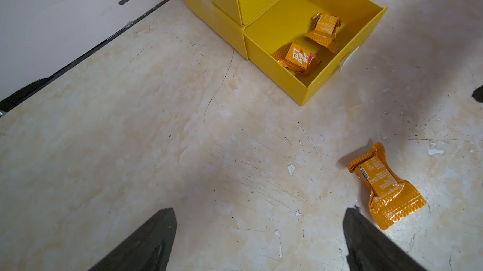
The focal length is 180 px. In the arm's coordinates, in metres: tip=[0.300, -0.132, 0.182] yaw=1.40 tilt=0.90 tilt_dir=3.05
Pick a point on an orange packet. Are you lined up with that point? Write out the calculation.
Orange packet: at (395, 200)
Spot straight below the gripper: (267, 210)
Offset right in the image ~ 0.160 m
Offset up in the image ~ 0.010 m
Image right, in the arm's axes = (cos(yaw), sin(yaw)) = (cos(1.40), sin(1.40)) = (0.170, 0.985)
Image up, in the arm's axes = (-sin(yaw), cos(yaw)) = (-0.985, 0.170)
Move = offset right * image right + offset up * image up = 0.160 * (0.170, 0.985) + 0.010 * (-0.985, 0.170) = (0.017, 0.159) m
New position = tip + move = (0.300, -0.132) + (0.017, 0.159) = (0.317, 0.027) m
Length of the move = sqrt(0.017**2 + 0.159**2) = 0.160 m
Lined up (within 0.02 m)? 0.160 >= 0.02, so no
